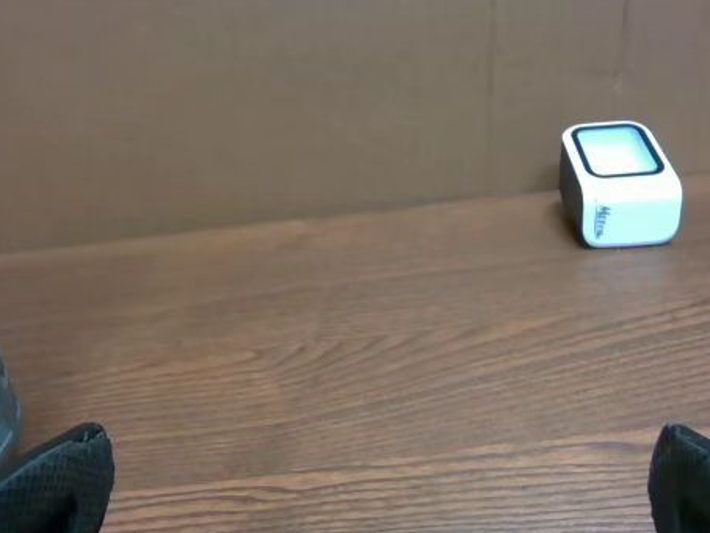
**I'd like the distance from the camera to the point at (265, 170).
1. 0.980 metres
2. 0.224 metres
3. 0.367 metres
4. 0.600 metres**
4

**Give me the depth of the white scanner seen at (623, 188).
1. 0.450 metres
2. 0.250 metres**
1

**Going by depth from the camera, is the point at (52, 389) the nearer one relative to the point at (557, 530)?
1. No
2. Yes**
1

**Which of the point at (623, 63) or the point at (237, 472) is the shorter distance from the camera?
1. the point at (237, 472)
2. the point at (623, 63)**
1

